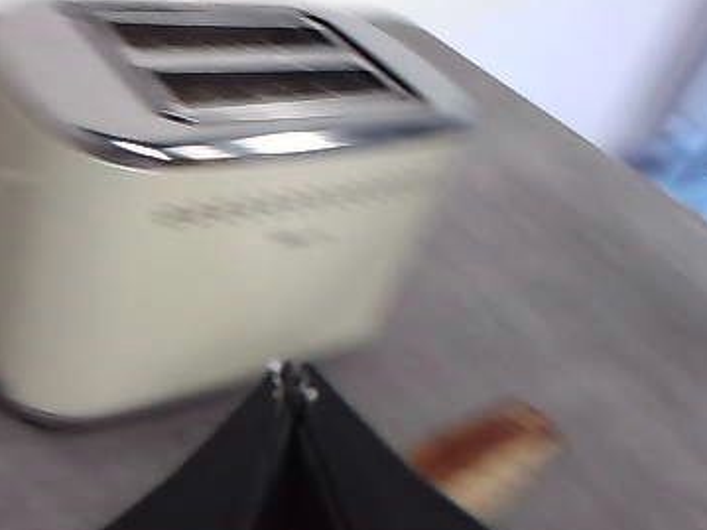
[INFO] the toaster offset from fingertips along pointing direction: 24.5 cm.
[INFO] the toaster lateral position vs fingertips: Left by 3.9 cm.
